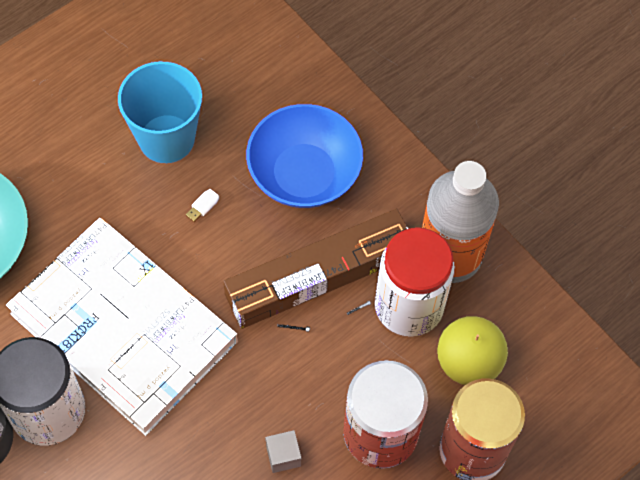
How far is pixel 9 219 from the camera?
1410mm

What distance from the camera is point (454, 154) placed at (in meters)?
2.357

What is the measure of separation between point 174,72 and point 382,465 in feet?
1.518

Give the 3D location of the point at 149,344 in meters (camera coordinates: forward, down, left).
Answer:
(1.346, 0.104, 0.170)

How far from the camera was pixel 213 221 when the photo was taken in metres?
1.434

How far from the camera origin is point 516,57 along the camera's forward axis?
244.6 centimetres

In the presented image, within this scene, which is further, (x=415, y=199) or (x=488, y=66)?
(x=488, y=66)

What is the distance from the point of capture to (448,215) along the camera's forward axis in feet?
4.248

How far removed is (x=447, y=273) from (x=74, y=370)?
1.273 feet

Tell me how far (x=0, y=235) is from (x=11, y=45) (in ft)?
0.790

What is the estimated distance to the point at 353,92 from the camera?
1506mm

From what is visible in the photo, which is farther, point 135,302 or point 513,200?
point 513,200

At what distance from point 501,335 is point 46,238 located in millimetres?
484

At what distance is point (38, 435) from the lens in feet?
4.234

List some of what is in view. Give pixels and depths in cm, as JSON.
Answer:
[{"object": "box", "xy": [311, 270], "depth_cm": 137.0}, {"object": "jar", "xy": [414, 281], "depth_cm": 127.7}]

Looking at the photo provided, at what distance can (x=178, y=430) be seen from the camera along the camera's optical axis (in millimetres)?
1334

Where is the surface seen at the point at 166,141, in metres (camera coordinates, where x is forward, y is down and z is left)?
(1.402, -0.102, 0.159)

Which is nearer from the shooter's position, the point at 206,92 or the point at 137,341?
the point at 137,341
